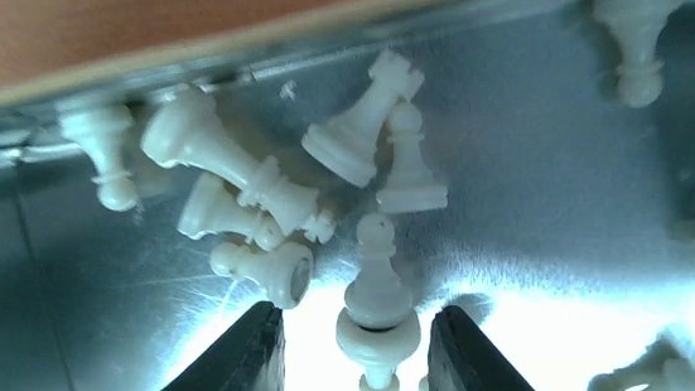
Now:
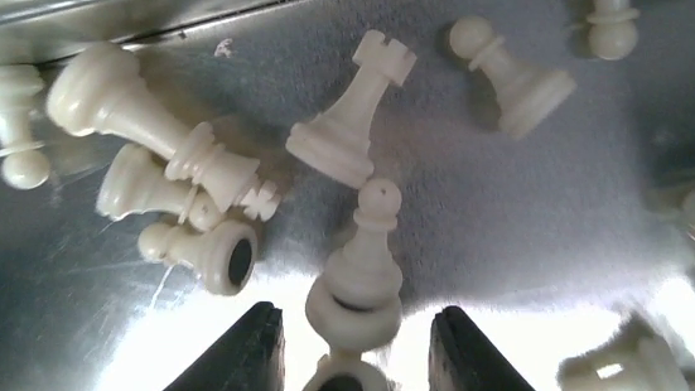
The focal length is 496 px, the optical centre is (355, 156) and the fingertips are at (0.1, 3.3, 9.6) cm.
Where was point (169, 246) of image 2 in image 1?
[237, 263]
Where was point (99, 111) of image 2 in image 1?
[184, 148]
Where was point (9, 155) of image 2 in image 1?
[105, 182]
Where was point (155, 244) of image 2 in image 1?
[225, 260]
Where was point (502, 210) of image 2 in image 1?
[535, 237]
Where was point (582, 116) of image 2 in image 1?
[609, 154]
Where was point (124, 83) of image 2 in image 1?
[205, 124]
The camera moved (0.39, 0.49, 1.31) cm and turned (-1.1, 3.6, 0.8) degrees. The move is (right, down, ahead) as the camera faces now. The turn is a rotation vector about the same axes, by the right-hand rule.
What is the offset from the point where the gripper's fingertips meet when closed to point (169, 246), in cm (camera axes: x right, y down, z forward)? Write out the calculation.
Same point in image 1: (237, 263)
Lens distortion: small
Without the rotation = (237, 263) rotated by (1.1, -3.6, -0.8) degrees = (206, 257)
Shift in x = 206 − 169 = 37 px
Pixels from centre = 206 − 355 = -149 px
Depth = (focal length × move right − pixels from centre × move ahead) ÷ shift = (496 × 0.39 − (-149) × 1.31) ÷ 37 = (193.44 − (-195.19)) ÷ 37 = 388.63 ÷ 37 = 10.5 cm
Right of the camera = (x − centre x) × depth ÷ focal length = (169 − 355) × 10.5 ÷ 496 = -3.9 cm
Down from the camera = (y − centre y) × depth ÷ focal length = (246 − 156) × 10.5 ÷ 496 = 1.9 cm
From the fingertips = (right, down, depth) − fingertips = (-3.9, 1.9, 10.5) − (0.1, 3.3, 9.6) = (-4.0, -1.4, 0.9) cm
Is that point where the fingertips would close? maybe
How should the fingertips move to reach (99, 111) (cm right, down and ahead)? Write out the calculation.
Same point in image 1: (184, 148)
Lens distortion: small
Without the rotation = (184, 148) rotated by (1.1, -3.6, -0.8) degrees = (148, 141)
Shift in x = 148 − 99 = 49 px
Pixels from centre = 148 − 355 = -207 px
Depth = (focal length × move right − pixels from centre × move ahead) ÷ shift = (496 × 0.39 − (-207) × 1.31) ÷ 49 = (193.44 − (-271.17)) ÷ 49 = 464.61 ÷ 49 = 9.5 cm
Right of the camera = (x − centre x) × depth ÷ focal length = (99 − 355) × 9.5 ÷ 496 = -4.9 cm
Down from the camera = (y − centre y) × depth ÷ focal length = (111 − 156) × 9.5 ÷ 496 = -0.9 cm
From the fingertips = (right, down, depth) − fingertips = (-4.9, -0.9, 9.5) − (0.1, 3.3, 9.6) = (-5.0, -4.2, -0.1) cm
Is that point where the fingertips would close? no
